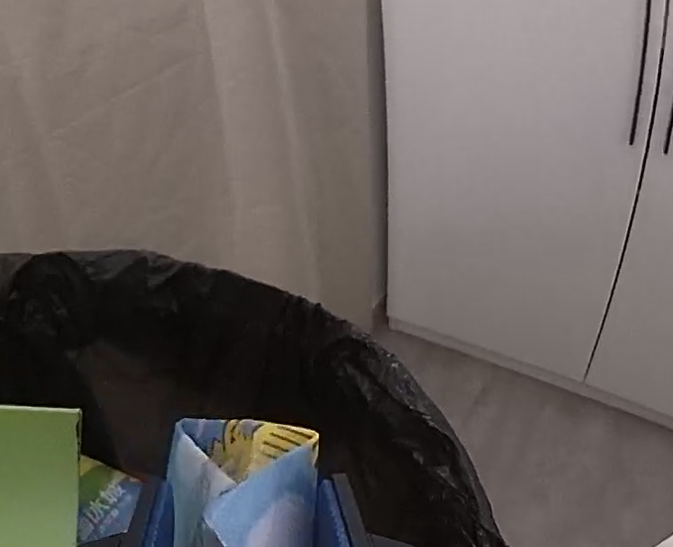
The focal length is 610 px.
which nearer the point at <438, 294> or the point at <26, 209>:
The point at <26, 209>.
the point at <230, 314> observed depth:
203 millimeters.
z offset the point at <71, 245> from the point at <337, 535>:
479 millimeters.
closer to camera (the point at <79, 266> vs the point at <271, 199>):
The point at <79, 266>.
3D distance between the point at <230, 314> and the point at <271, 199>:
670 millimeters.
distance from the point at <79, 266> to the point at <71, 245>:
414 millimeters.
